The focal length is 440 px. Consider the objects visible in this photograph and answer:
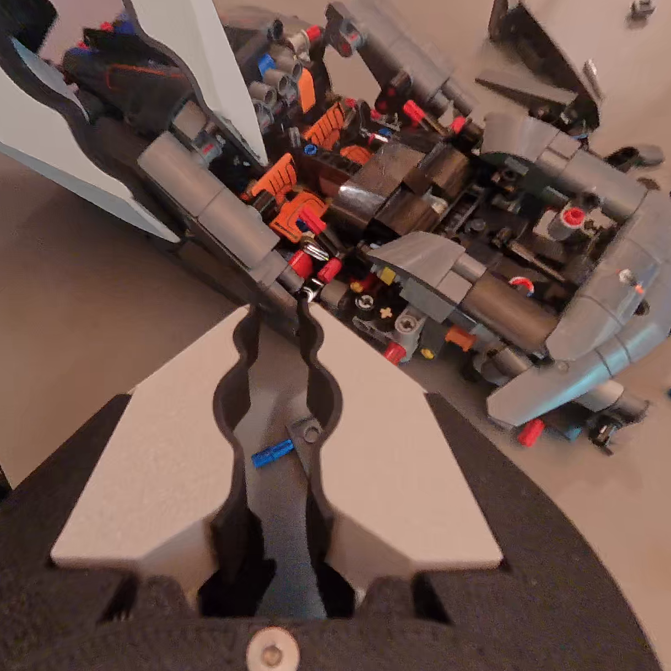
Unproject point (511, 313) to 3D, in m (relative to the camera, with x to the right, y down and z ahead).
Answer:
(0.049, -0.006, 0.136)

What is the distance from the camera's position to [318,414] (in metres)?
0.109

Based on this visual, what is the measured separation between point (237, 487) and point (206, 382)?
0.029 meters

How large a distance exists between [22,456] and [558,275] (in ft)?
0.688

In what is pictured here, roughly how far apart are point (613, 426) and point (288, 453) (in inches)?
4.14

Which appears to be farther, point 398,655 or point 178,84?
point 178,84

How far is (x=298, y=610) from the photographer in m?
0.139

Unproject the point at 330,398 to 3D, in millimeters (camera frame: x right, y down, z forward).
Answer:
(-2, 14, 99)

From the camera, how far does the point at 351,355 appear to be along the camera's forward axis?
107mm

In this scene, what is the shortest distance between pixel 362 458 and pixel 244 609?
9.7cm

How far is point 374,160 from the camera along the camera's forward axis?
0.542 feet

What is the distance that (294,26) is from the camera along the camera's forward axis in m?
0.190

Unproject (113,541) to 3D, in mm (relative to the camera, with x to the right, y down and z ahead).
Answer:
(-33, 30, 60)

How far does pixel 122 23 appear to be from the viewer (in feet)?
0.624

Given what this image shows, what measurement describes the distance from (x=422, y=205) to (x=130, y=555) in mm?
136

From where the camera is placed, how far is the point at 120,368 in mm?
182

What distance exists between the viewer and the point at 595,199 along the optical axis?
0.152m

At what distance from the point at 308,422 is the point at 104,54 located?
181 millimetres

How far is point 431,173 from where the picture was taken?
162 millimetres
